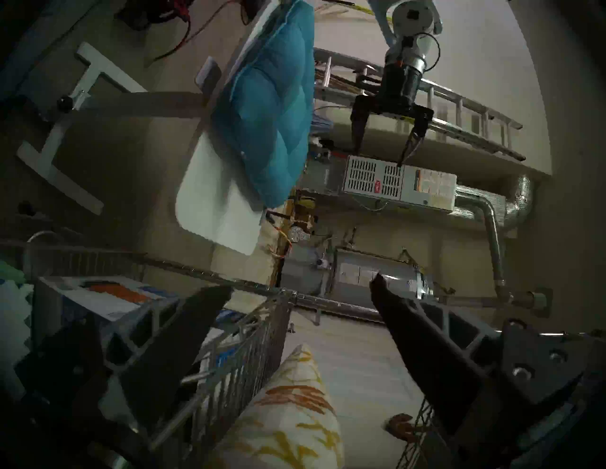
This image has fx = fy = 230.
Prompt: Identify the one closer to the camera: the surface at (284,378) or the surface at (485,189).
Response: the surface at (284,378)

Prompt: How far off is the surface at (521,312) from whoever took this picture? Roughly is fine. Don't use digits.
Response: seven feet

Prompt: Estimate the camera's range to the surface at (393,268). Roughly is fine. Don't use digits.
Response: seven feet

